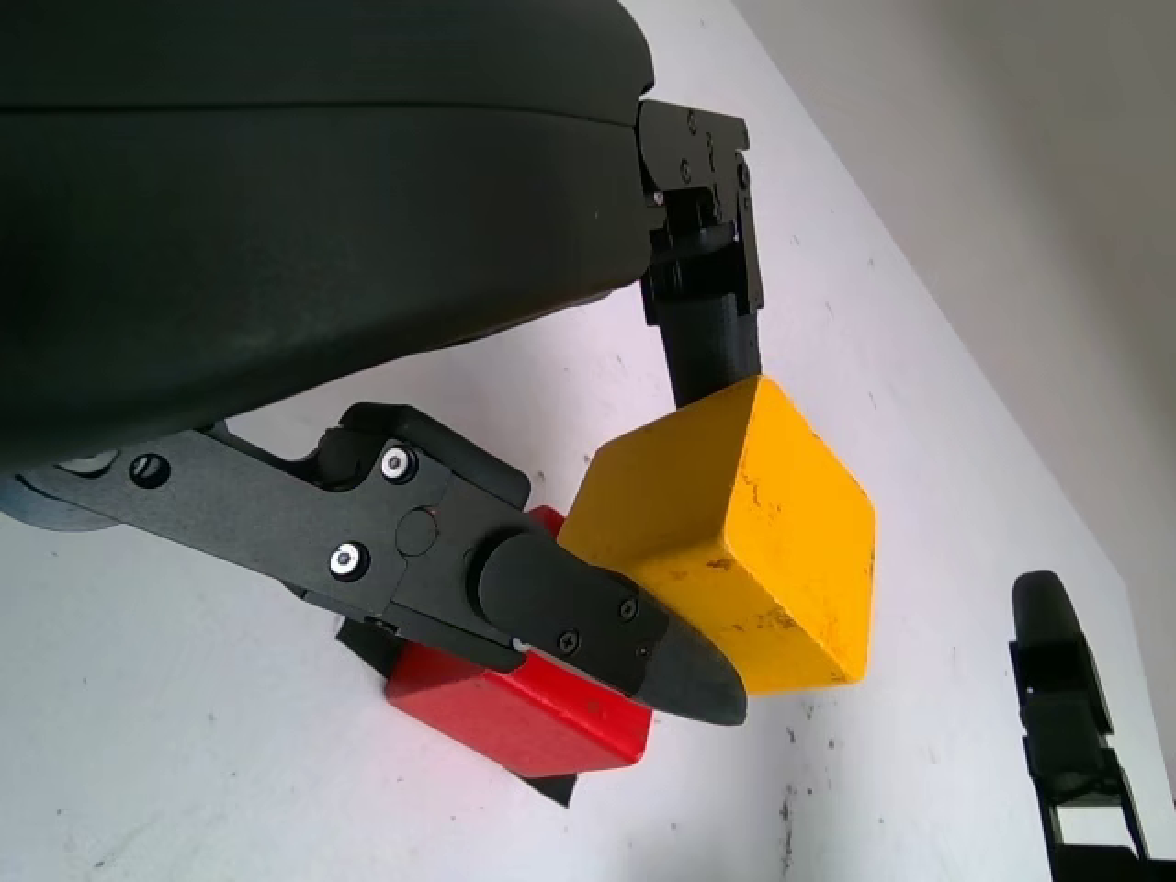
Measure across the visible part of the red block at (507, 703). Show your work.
Real size ≈ 6.0 cm
Opposite edges: (403, 651), (628, 763)
Apparent size = √((628 - 403)² + (763 - 651)²) = 251 px
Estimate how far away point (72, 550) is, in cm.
13.9
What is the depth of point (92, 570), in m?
0.141
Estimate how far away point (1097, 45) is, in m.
0.412
